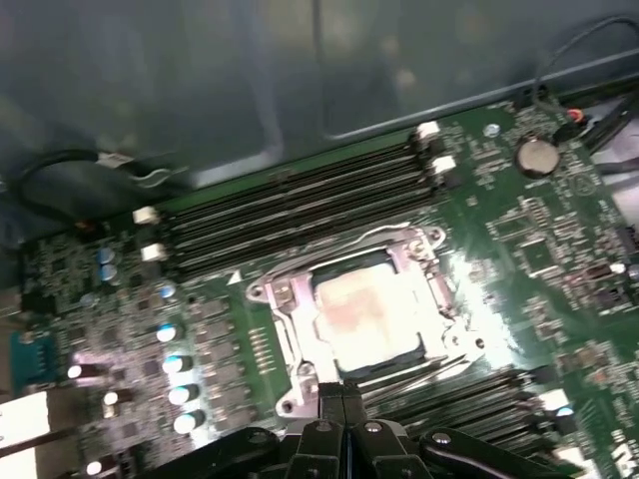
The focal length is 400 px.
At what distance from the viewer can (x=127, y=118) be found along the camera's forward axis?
15.4 centimetres

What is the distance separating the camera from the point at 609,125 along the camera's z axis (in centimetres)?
22.4

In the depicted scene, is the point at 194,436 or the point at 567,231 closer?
the point at 194,436

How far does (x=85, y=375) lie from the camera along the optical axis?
0.182m

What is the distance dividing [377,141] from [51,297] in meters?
0.187

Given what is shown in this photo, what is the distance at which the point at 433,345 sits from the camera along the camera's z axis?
0.180 metres

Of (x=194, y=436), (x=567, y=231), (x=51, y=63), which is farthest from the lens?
(x=567, y=231)

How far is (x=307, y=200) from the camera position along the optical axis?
0.675 feet

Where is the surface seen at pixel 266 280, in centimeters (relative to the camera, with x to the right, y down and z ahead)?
(-2.5, 1.8, 19.6)

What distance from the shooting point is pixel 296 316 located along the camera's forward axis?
187 millimetres

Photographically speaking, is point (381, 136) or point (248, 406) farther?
point (381, 136)

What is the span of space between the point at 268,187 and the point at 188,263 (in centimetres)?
5.7

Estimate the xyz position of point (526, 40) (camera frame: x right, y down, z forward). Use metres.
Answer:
(0.097, -0.094, 0.181)

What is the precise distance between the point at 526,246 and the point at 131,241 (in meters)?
0.202

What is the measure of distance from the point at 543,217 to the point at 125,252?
21.7 centimetres

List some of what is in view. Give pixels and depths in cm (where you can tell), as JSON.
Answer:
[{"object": "cpu cover", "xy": [298, 334], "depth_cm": 18.5}, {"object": "thin wire lever", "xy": [377, 230]}]

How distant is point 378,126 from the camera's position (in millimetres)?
212

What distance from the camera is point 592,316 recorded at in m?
0.188
